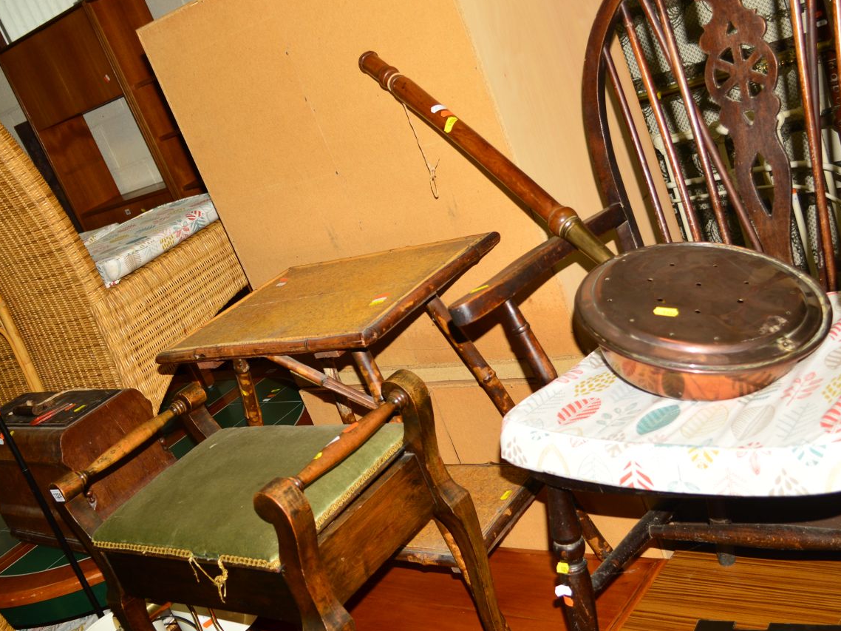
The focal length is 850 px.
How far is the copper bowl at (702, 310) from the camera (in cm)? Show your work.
Edges: (576, 312), (831, 326)
True size: about 32.8 cm
Size in the image = sqrt((831 - 576)^2 + (326 - 312)^2) = 255 px
Depth = focal length * true size / size in the image = 850 * 32.8 / 255 = 109.3 cm
